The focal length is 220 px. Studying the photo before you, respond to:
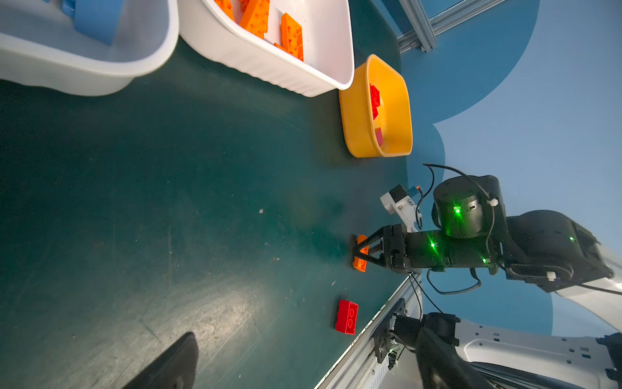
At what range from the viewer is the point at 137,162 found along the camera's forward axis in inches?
6.74

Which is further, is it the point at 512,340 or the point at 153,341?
the point at 512,340

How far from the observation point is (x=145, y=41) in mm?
141

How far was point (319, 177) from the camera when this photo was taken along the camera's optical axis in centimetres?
34.6

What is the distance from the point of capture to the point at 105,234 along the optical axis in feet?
0.511

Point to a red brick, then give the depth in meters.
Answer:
[347, 316], 0.365 meters

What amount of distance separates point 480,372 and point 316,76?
2.027 feet

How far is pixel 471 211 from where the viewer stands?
0.844ft

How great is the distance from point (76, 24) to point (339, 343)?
45.5cm

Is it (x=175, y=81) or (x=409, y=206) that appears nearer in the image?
(x=175, y=81)

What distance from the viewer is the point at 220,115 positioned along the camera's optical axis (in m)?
0.224

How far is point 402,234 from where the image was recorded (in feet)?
1.132

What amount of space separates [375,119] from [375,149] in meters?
0.165

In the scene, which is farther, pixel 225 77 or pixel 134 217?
pixel 225 77

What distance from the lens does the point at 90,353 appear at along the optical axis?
0.485 feet

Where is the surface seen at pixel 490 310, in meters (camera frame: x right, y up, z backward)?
(0.559, -0.294, -0.658)

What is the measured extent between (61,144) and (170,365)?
15.9 centimetres

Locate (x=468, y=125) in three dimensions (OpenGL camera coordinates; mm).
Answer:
(481, 225, -645)
